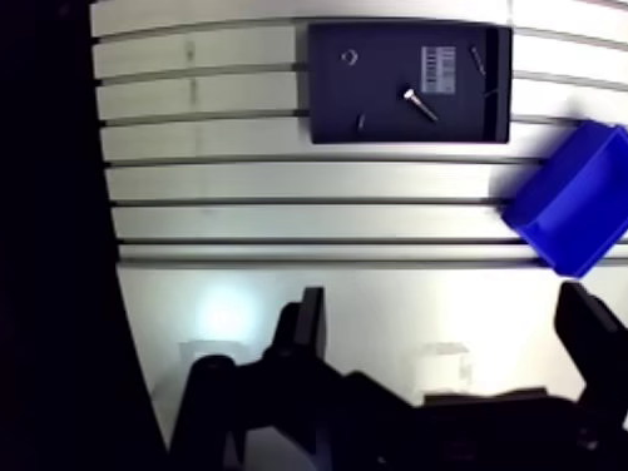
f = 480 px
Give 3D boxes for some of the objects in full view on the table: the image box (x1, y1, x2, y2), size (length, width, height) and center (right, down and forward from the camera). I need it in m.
- black tray: [308, 21, 513, 143]; [0.207, 0.127, 0.030]; [0.097, -0.160, 0.472] m

